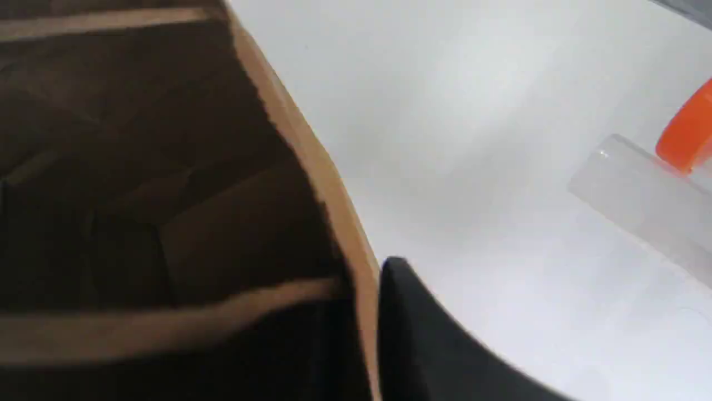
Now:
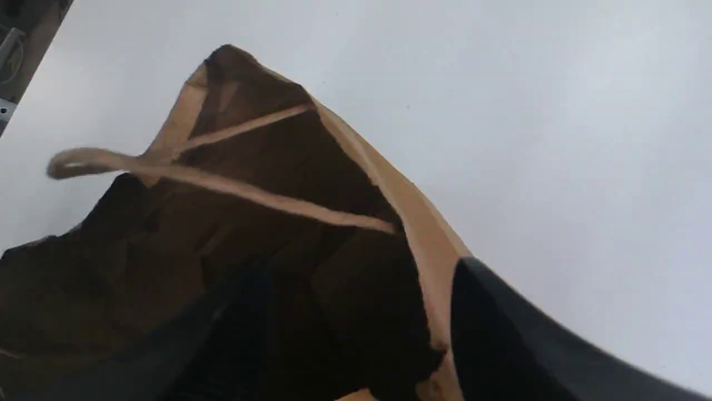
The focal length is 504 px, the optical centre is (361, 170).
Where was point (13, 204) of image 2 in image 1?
out of view
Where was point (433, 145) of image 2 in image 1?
[325, 99]
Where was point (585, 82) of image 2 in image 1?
[503, 72]
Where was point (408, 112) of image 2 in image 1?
[304, 54]
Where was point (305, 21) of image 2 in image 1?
out of view
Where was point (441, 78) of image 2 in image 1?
[352, 24]
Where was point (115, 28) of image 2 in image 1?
out of view
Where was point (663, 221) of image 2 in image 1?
[545, 237]
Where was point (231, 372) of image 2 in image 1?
on the gripper
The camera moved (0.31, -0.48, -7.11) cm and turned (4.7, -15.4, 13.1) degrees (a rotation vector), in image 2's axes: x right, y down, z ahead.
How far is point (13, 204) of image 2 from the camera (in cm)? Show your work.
Match in image 1: out of view, so can't triangulate
Estimated depth ≈ 78.3 cm
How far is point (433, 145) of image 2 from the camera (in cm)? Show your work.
Match in image 1: (325, 99)
Lens distortion: small
Corrected for the turn = (325, 99) rotated by (-4.7, 15.4, -13.1) degrees = (450, 134)
Parallax in x = 450 − 433 = 17 px
Pixels from centre = 450 − 361 = 89 px
Depth = (focal length × move right − pixels from centre × move ahead) ÷ parallax = (504 × 0.31 − 89 × (-7.11)) ÷ 17 = (156.24 − (-632.79)) ÷ 17 = 789.03 ÷ 17 = 46.4 cm
